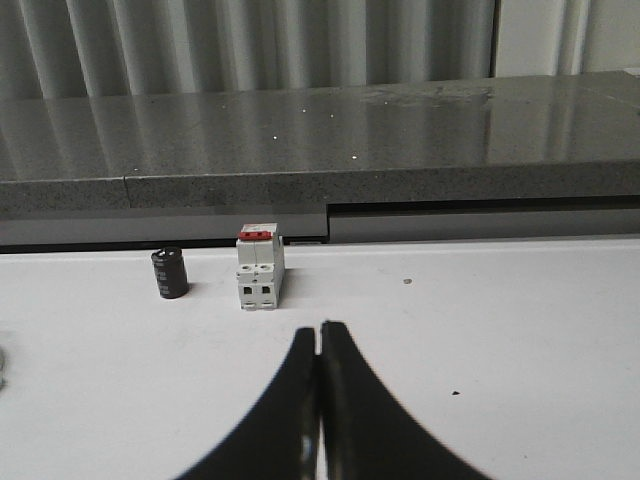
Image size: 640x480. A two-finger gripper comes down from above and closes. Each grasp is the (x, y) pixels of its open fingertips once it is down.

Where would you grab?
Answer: [[144, 294], [196, 264]]

